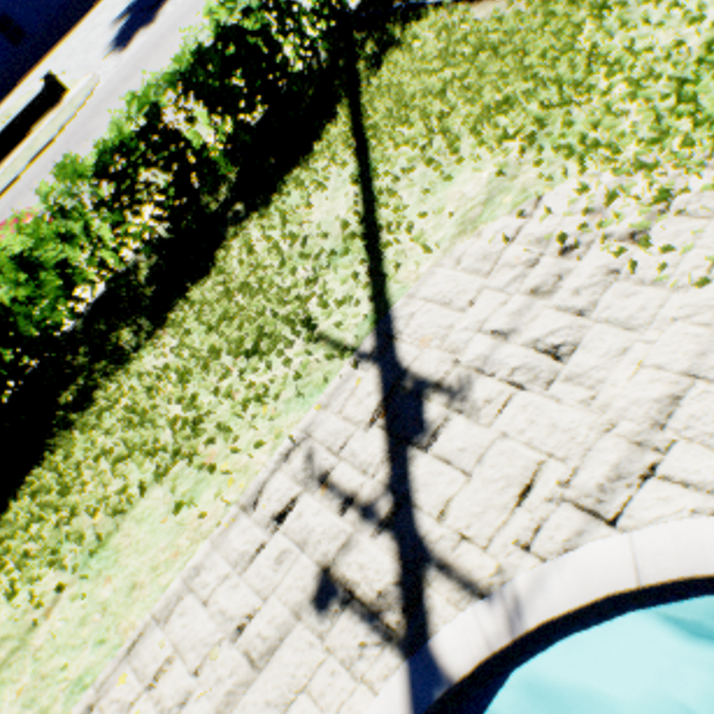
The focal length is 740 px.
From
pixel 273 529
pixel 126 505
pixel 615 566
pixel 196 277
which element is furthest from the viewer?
pixel 196 277

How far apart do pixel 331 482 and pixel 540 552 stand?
1909 millimetres

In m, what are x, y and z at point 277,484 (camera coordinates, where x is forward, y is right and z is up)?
(6.30, -0.69, -1.08)

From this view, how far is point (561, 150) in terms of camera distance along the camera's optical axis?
6848 mm

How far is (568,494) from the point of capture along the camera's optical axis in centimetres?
471

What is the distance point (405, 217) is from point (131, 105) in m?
4.72

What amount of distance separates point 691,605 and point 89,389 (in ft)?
24.6

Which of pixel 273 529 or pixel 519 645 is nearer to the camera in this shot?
pixel 519 645

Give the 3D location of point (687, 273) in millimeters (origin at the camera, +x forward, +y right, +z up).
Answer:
(5234, 2239, 579)

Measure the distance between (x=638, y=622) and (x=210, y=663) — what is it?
300 cm

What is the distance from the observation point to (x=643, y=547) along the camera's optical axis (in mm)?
4205

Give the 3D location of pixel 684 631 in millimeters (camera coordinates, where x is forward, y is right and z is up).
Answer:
(4601, 1937, -1630)

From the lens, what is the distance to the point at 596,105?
7012 millimetres

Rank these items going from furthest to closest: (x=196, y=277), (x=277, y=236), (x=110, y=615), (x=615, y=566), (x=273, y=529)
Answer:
(x=196, y=277), (x=277, y=236), (x=110, y=615), (x=273, y=529), (x=615, y=566)

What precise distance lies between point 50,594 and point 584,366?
5.52 m

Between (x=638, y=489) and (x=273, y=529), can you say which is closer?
(x=638, y=489)

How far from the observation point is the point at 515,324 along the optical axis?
5867 millimetres

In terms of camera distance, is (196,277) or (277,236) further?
(196,277)

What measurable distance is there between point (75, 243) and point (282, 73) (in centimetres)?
395

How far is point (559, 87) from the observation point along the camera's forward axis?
749 cm

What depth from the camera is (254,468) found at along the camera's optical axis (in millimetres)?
6618

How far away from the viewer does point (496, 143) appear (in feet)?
24.7

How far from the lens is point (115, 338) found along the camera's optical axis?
9961 mm
